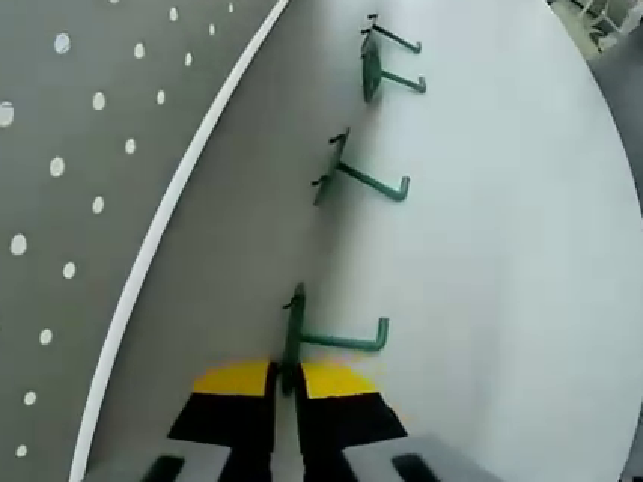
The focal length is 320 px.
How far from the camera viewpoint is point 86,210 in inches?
3.38

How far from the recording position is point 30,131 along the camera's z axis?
0.053 m

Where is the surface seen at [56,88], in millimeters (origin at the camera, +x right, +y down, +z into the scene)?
(-71, -40, 56)

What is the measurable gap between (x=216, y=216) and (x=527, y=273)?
0.549ft

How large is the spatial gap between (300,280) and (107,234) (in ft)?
0.273

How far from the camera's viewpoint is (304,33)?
0.199m

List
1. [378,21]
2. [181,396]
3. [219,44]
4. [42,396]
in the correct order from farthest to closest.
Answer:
[378,21] > [219,44] > [181,396] > [42,396]

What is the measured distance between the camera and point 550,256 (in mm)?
152

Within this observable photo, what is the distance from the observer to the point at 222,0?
4.91 inches

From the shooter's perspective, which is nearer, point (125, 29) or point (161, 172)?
point (125, 29)

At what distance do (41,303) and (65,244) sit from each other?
0.86 inches

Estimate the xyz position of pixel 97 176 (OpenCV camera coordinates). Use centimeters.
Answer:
(-7.5, -2.0, 8.7)

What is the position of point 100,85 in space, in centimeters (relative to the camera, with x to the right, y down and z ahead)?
(-6.8, -4.8, 7.3)

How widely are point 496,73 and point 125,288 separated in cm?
28.8

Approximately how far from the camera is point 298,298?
0.449 feet

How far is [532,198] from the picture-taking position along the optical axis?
0.164 metres

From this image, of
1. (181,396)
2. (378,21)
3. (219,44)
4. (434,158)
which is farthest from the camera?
(378,21)

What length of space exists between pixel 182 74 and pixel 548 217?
0.713ft

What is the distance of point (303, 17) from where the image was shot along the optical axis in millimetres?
209

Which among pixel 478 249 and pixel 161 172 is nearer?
pixel 161 172

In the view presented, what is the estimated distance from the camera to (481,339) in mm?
135

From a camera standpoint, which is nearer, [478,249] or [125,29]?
[125,29]

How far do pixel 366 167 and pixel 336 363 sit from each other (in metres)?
0.097
